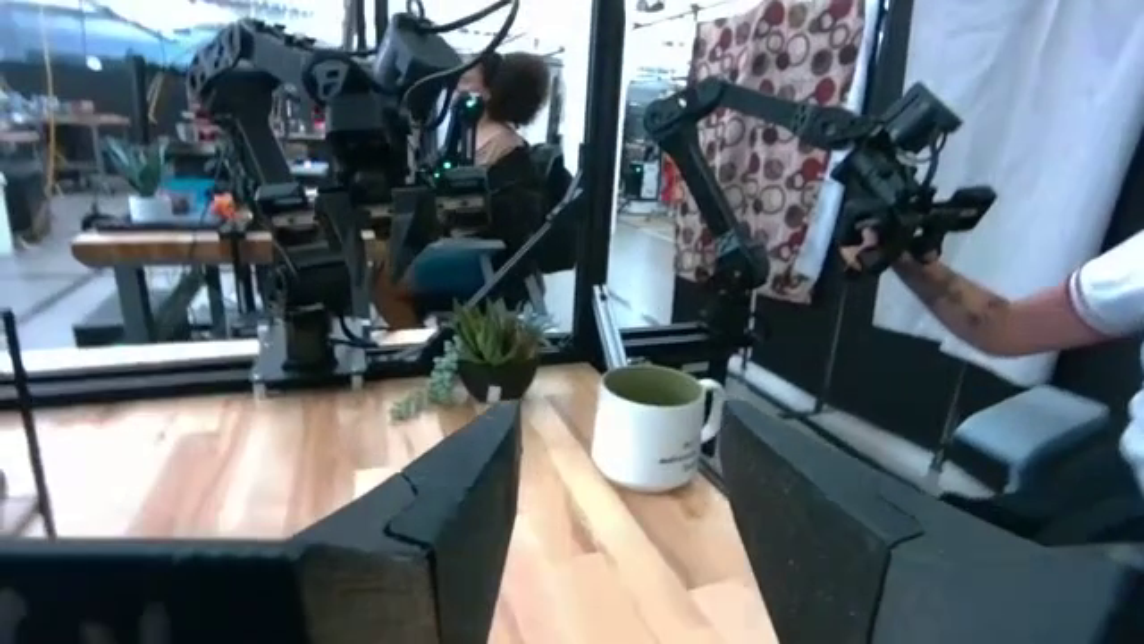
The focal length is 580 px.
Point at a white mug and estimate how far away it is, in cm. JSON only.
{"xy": [653, 430], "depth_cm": 50.1}
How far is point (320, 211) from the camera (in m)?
0.495
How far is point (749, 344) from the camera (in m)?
0.921
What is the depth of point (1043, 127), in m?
1.728
